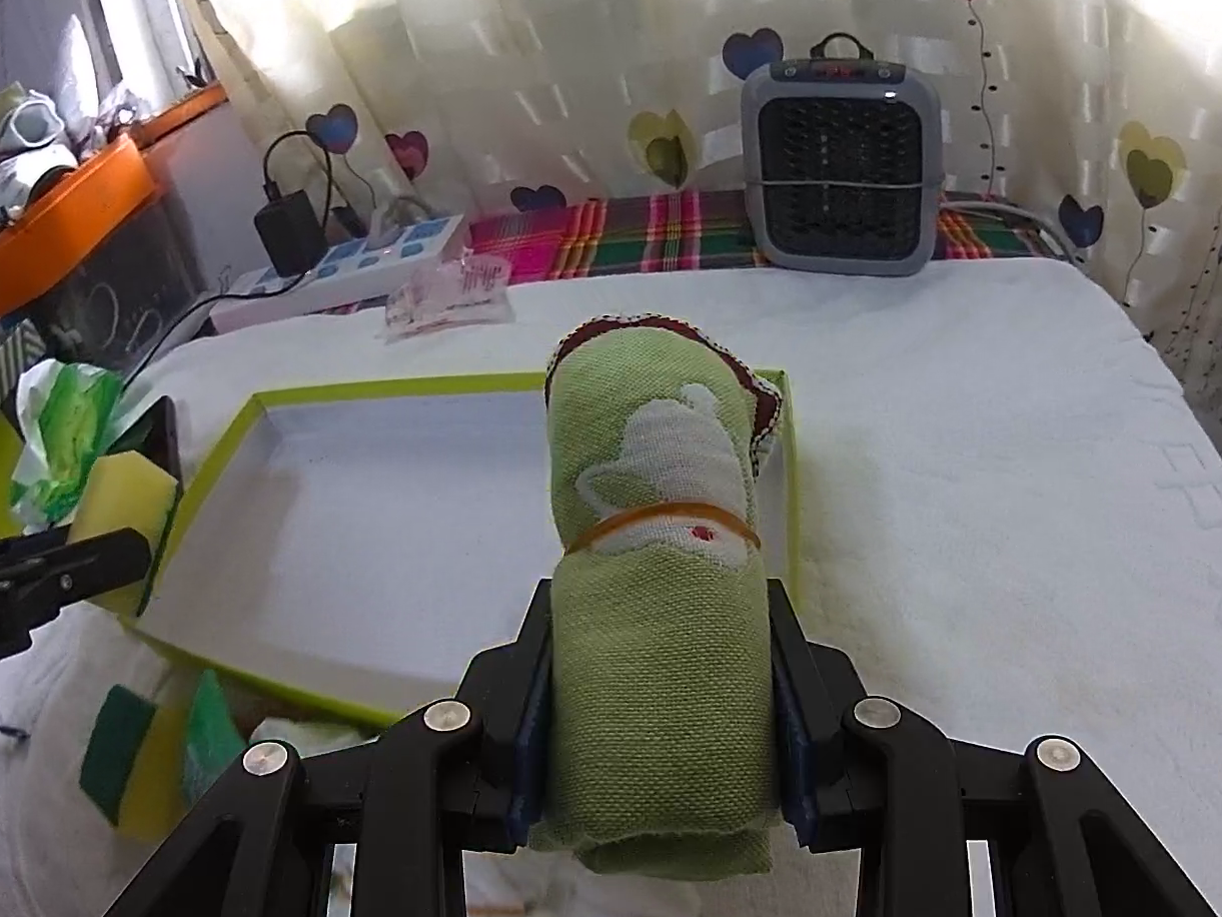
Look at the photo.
### How wide is the green towel @ (660,776) where the fingers would close on it?
Options: 1.4 in | 14.4 in | 3.1 in | 6.6 in
1.4 in

### From this vantage point, how far off is the green towel @ (660,776)?
Options: 3.0 in | 1.8 in
3.0 in

